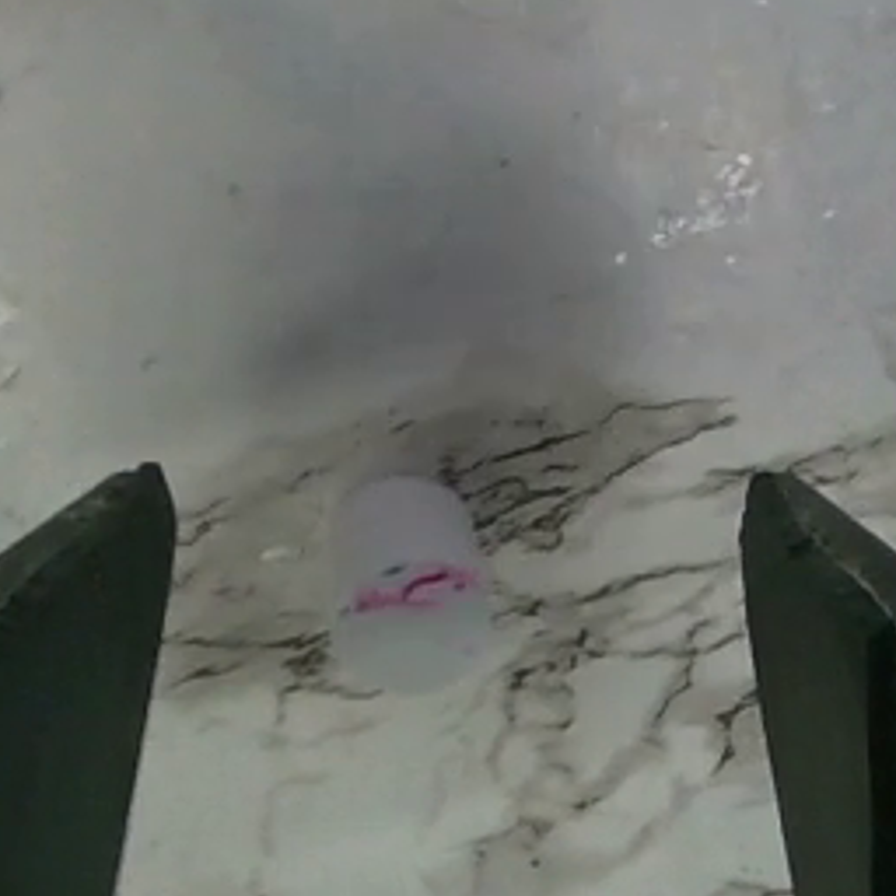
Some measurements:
I'd like the distance from the camera to the small white cylinder. Measure in m. around 0.17 m
Judging by the image, how wide do you think the small white cylinder is? Measure in m. around 0.02 m
how long the small white cylinder in real life
Measure in m. around 0.03 m
